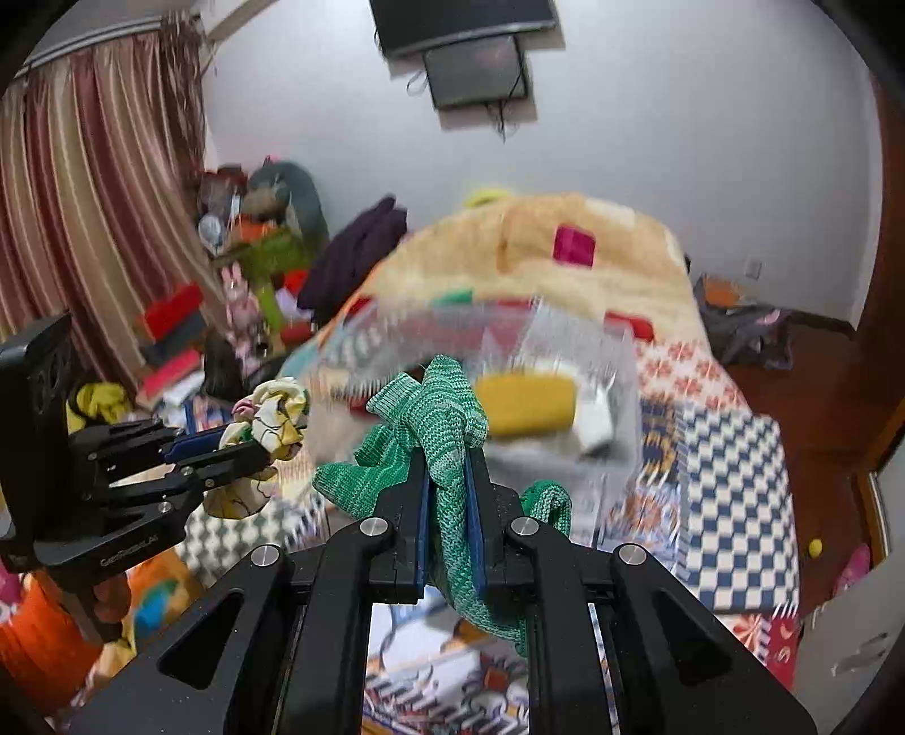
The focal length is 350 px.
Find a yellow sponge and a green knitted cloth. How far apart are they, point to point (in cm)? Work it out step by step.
Yellow sponge: pixel (523, 404), depth ≈ 20.1 cm
Green knitted cloth: pixel (438, 414), depth ≈ 12.0 cm
Offset in the image plane ≈ 4.9 cm
Depth offset = 20.1 − 12.0 = 8.1 cm
Straight-line distance = √(offset in the image plane² + depth offset²) = √(4.9² + 8.1²) = 9.5 cm
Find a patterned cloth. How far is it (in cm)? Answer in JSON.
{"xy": [736, 453], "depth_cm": 22.7}
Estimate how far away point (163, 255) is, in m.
1.321
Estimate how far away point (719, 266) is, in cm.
117.0
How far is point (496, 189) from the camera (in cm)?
136.9
